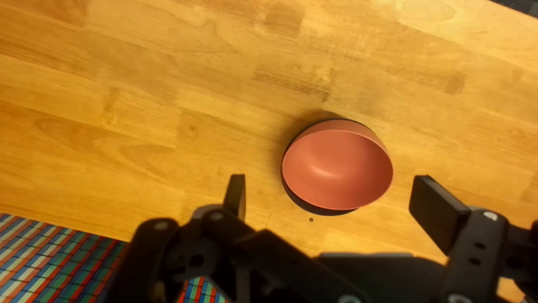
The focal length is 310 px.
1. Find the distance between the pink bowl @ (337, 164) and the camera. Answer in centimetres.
56.2
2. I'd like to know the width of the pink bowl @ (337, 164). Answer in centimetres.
17.3
